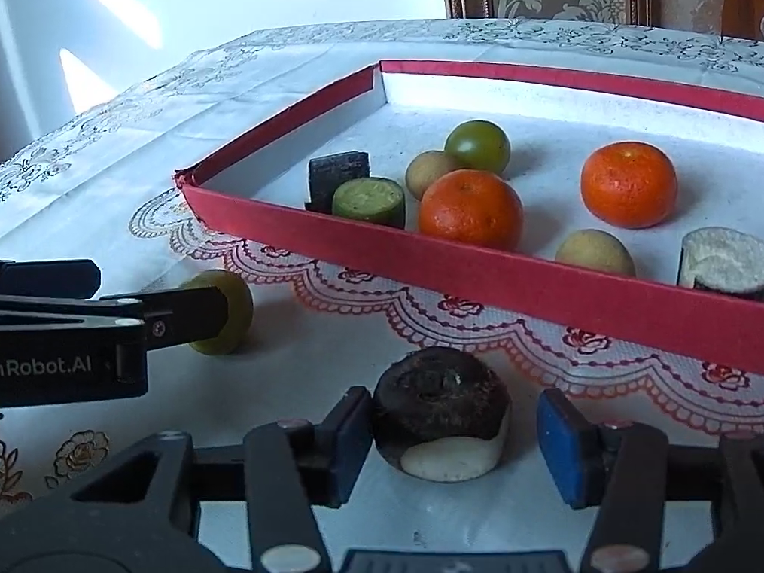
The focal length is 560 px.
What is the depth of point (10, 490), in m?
0.150
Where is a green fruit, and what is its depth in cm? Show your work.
Pixel: (478, 144)
Opposite edges: (447, 137), (511, 152)
Apparent size = sqrt((511 - 447)^2 + (152 - 137)^2) = 66 px
Actual size: about 3.4 cm
Depth = focal length * actual size / apparent size = 560 * 3.4 / 66 = 28.8 cm
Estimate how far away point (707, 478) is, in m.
0.079
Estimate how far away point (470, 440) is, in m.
0.129
